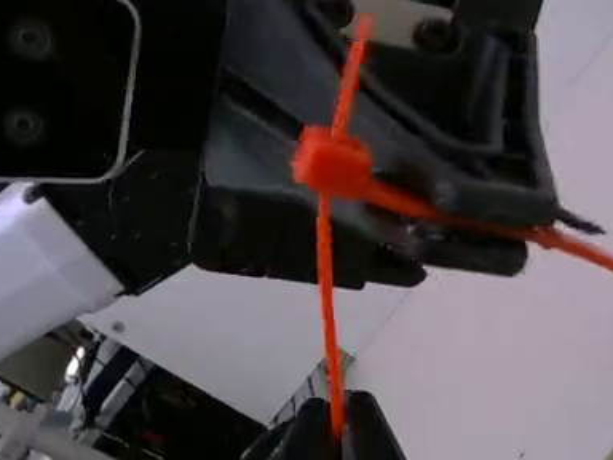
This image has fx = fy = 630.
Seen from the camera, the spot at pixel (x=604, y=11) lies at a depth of 78.8 cm.
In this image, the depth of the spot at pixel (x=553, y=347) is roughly 58.4 cm.
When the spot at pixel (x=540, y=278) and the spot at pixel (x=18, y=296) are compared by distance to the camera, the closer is the spot at pixel (x=18, y=296).
